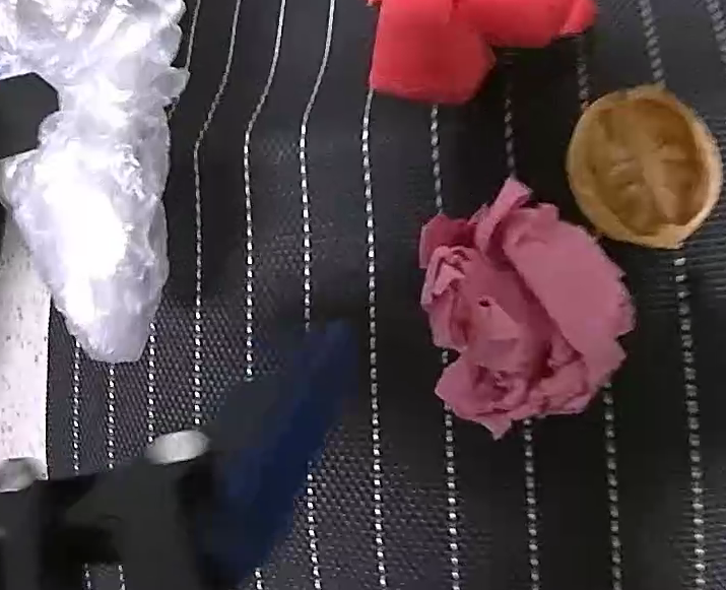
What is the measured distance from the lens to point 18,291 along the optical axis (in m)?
0.241

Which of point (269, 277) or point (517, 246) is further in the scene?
point (269, 277)

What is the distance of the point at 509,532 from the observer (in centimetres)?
14.9

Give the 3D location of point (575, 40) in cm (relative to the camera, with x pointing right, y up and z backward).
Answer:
(5.8, 7.1, -15.7)

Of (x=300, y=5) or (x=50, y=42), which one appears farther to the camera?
(x=300, y=5)

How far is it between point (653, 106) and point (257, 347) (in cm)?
12.7

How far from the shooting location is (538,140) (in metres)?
0.158

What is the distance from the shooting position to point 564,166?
0.154 m

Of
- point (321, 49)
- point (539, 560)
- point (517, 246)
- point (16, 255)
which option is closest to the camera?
point (517, 246)

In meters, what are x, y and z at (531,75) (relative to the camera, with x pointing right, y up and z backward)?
(0.046, 0.061, -0.161)

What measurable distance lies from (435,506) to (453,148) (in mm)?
97

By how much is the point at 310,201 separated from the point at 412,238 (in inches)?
1.37

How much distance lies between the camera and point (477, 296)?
0.132 meters

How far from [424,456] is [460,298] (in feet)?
0.163

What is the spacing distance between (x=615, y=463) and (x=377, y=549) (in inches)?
2.67

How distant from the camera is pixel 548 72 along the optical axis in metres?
0.159

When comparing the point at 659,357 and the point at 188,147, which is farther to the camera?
the point at 188,147

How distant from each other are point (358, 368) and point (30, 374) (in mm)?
150

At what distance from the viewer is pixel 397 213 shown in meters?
0.172

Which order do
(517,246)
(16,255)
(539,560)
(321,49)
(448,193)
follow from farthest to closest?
1. (16,255)
2. (321,49)
3. (448,193)
4. (539,560)
5. (517,246)

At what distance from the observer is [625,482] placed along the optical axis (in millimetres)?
139

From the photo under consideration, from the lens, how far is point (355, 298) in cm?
17.4

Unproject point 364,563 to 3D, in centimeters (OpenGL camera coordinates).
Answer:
(-0.4, -7.5, -16.4)
